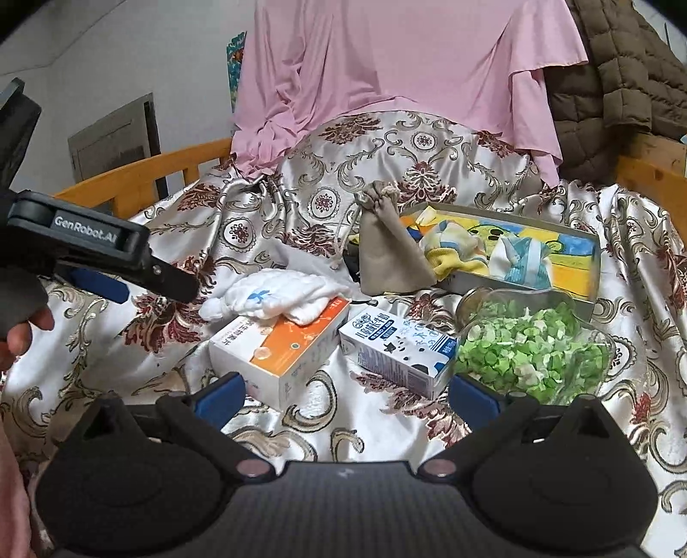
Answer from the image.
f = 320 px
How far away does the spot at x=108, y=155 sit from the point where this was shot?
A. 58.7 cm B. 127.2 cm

B

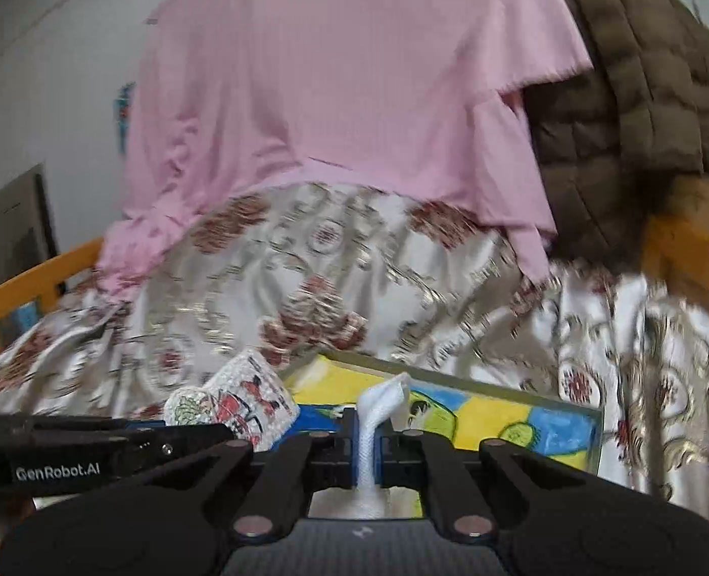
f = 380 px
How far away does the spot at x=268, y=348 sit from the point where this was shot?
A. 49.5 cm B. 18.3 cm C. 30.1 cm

A

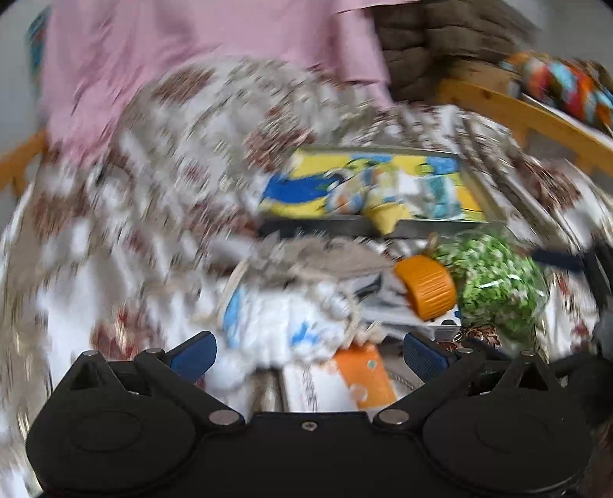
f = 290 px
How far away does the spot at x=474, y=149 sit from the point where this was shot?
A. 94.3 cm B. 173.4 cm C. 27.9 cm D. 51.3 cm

D

